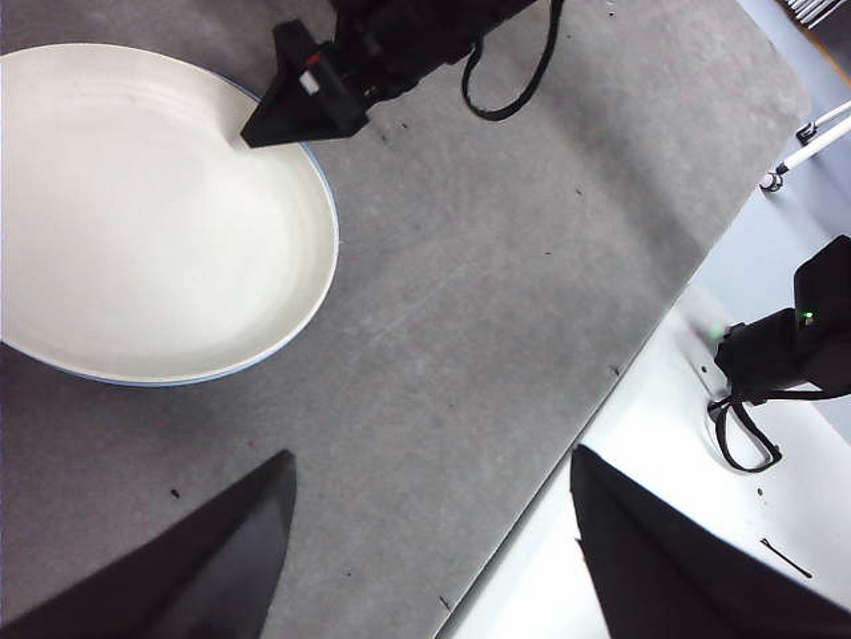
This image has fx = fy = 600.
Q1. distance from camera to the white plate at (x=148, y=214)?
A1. 321 mm

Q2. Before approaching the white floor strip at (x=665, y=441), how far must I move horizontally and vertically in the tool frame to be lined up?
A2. 175 mm right, 178 mm down

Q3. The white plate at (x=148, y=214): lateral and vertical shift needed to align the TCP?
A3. 153 mm left, 11 mm up

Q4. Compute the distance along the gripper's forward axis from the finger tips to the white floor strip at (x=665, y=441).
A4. 297 mm

